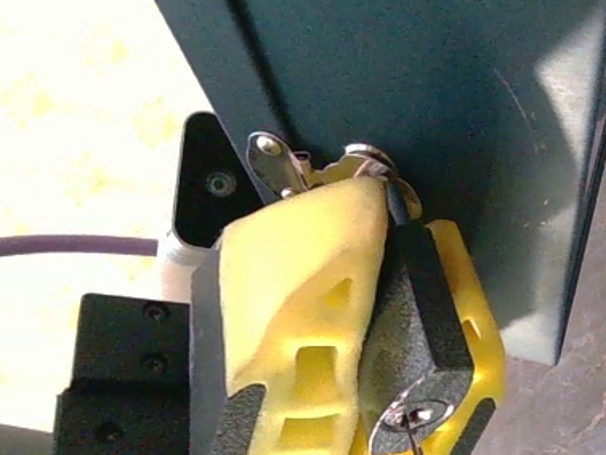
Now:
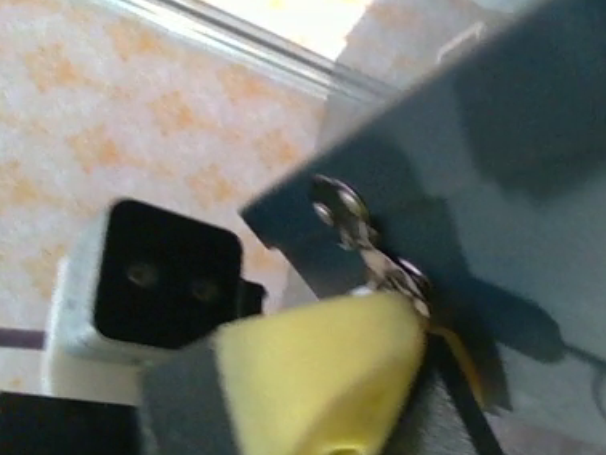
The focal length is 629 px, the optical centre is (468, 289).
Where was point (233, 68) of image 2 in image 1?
out of view
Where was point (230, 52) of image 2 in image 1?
out of view
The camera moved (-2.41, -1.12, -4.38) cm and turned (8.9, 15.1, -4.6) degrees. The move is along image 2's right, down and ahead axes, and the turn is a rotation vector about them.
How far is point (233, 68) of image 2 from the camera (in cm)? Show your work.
Match in image 1: out of view, so can't triangulate
Estimated depth ≈ 77.7 cm
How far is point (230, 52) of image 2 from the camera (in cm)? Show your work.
Match in image 1: out of view, so can't triangulate
Estimated depth ≈ 76.9 cm
